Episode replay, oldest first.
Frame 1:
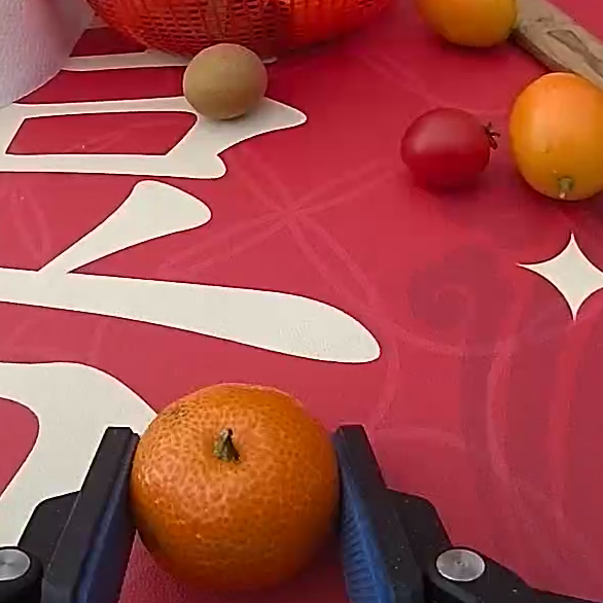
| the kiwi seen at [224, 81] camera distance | 0.191 m |
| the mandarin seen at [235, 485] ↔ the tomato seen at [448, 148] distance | 0.110 m |
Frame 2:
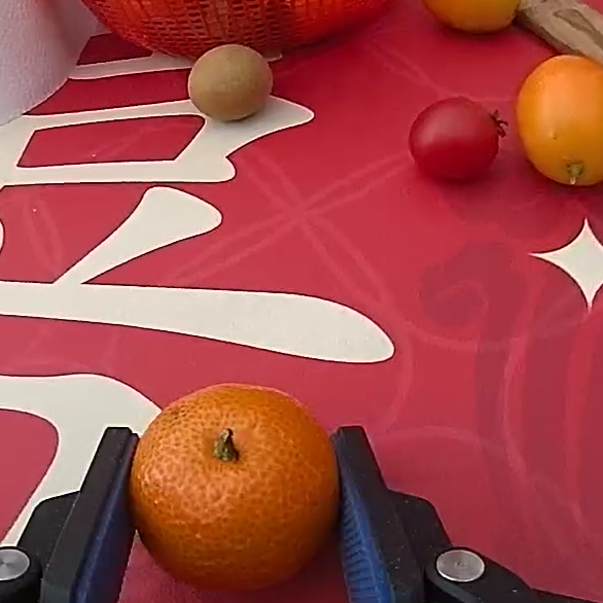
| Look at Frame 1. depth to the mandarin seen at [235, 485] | 0.093 m |
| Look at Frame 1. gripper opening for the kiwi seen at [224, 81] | 0.026 m |
